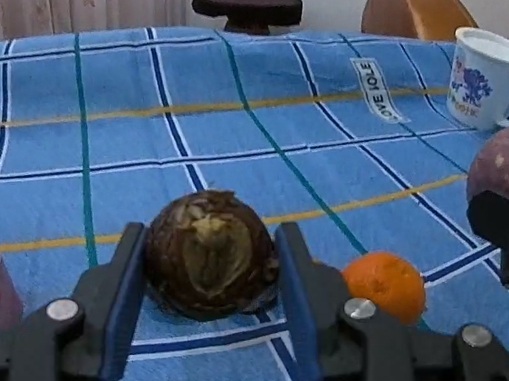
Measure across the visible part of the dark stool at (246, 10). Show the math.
Actual size ≈ 58.5 cm
Endpoints: (191, 5), (301, 16)
Size in the image = √((301 - 191)² + (16 - 5)²) = 111 px
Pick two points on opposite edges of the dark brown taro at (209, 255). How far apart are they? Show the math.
Actual size ≈ 3.7 cm
Endpoints: (197, 191), (221, 318)
Size in the image = √((221 - 197)² + (318 - 191)²) = 129 px
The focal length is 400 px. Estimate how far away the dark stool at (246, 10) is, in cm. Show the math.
Distance from the camera = focal length · actual size / size in the image = 400 · 58.5 / 111 = 210.8 cm
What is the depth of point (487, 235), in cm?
11.5
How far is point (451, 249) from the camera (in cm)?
21.9
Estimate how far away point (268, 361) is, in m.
0.161
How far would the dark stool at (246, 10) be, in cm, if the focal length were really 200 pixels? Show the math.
Distance from the camera = focal length · actual size / size in the image = 200 · 58.5 / 111 = 105.4 cm
